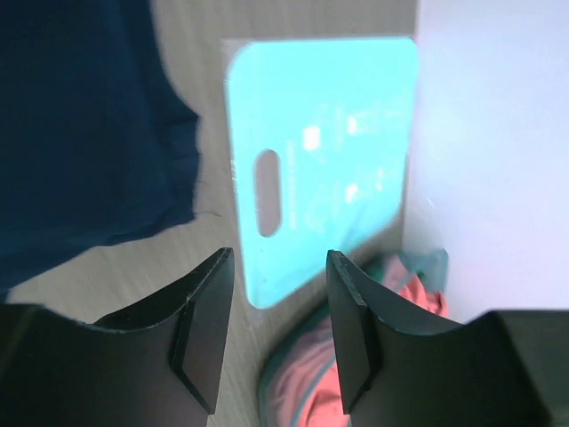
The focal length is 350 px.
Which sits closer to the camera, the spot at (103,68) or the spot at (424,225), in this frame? The spot at (103,68).
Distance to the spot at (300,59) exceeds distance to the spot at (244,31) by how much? About 1.9 inches.
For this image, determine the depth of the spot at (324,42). About 12.3 inches.
